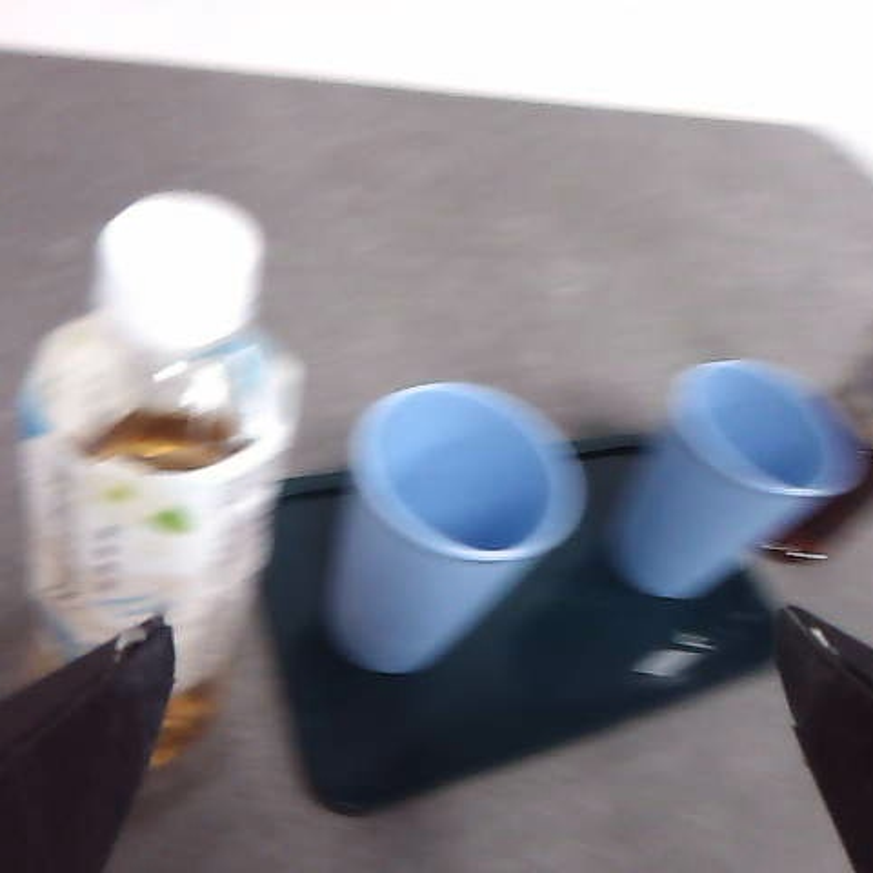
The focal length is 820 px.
From the end effector fingertips to the cups seen at (448,519) it is 24.4 centimetres.
